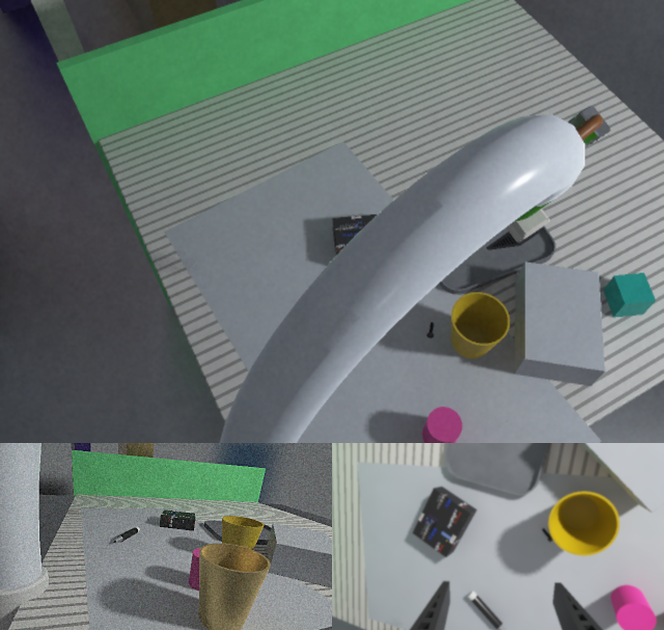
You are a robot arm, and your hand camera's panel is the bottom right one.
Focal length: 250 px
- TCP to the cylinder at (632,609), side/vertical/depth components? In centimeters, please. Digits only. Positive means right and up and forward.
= (20.2, -13.7, 15.9)
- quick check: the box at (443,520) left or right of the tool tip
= left
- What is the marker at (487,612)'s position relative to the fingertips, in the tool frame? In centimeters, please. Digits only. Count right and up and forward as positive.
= (-1.0, -23.0, 26.2)
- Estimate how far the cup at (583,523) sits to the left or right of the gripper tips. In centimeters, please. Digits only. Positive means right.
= 14.9
